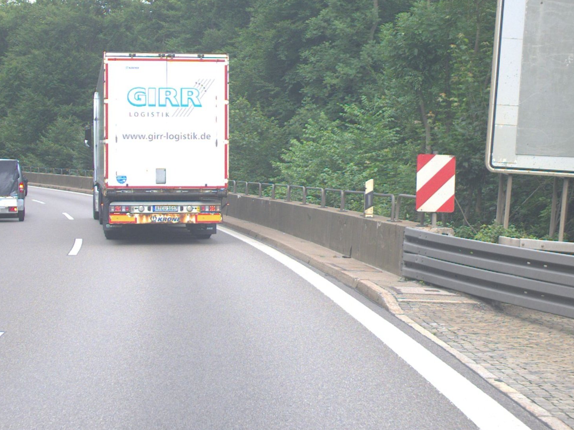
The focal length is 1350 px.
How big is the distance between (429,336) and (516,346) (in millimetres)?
903

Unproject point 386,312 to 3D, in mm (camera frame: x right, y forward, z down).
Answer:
(1107, 15125, 1081)

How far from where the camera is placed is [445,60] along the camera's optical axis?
34.9 meters

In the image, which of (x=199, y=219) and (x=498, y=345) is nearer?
(x=498, y=345)

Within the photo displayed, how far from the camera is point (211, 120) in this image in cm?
2689

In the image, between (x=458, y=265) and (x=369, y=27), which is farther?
(x=369, y=27)

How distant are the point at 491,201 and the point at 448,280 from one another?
1681 cm

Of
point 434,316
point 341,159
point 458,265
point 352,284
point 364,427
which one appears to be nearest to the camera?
point 364,427

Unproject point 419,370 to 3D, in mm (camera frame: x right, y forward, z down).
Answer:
(1047, 10736, 1226)

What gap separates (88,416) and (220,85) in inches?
733

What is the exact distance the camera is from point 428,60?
114ft

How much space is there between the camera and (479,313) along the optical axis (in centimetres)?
1508

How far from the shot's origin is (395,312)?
15185 mm

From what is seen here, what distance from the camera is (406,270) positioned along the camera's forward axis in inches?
737

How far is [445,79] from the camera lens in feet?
115

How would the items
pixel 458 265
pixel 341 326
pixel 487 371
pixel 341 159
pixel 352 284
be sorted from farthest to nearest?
pixel 341 159, pixel 352 284, pixel 458 265, pixel 341 326, pixel 487 371

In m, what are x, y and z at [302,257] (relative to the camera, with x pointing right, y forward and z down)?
(0.27, 24.12, 0.76)

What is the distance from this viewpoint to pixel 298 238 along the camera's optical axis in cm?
2872

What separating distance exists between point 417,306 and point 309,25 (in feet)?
167

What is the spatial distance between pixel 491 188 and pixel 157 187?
31.5 feet

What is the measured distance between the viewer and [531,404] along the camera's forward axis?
919 centimetres

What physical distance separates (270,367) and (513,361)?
2.17 meters

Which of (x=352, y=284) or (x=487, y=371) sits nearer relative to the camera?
(x=487, y=371)
